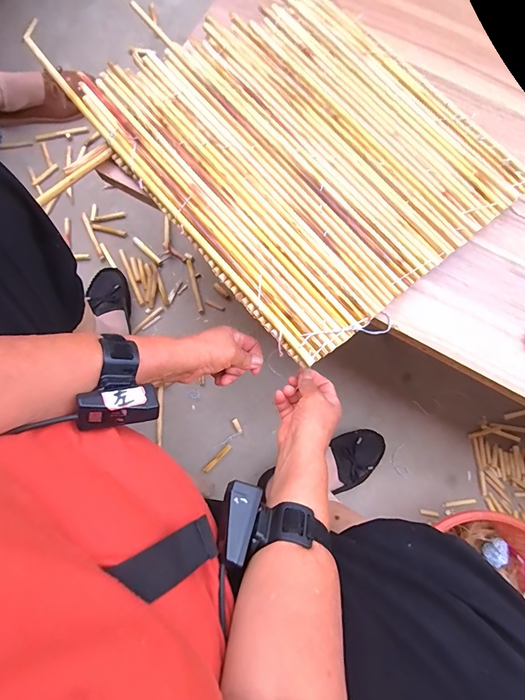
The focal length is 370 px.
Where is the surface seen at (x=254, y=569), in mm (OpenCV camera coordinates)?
(-7, 189, 337)

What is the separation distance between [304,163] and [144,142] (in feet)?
0.661

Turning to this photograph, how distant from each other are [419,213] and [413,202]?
0.052ft

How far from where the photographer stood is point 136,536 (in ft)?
0.903

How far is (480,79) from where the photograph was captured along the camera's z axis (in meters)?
0.493

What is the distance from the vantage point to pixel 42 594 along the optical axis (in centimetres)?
19.2

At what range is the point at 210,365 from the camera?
44.4 centimetres

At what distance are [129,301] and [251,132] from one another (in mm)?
387

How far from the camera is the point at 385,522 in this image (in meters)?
0.430

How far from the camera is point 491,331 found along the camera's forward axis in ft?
1.472

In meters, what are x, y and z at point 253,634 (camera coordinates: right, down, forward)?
(-0.007, 0.213, 0.296)

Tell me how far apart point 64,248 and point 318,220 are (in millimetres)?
297

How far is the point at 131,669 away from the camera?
0.192m

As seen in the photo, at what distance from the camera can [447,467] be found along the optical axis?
27.32 inches

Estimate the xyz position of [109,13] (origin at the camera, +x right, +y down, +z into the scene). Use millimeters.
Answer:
(-332, -732, 764)

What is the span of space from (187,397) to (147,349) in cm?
33.4

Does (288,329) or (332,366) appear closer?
(288,329)

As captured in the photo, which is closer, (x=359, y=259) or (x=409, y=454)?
(x=359, y=259)

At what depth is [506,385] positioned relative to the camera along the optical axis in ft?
1.453

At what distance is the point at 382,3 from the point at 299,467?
24.51 inches

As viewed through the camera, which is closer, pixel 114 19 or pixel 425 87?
pixel 425 87

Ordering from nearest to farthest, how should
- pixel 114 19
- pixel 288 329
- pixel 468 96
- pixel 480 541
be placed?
pixel 288 329
pixel 468 96
pixel 480 541
pixel 114 19

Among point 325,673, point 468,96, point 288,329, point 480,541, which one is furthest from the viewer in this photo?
point 480,541
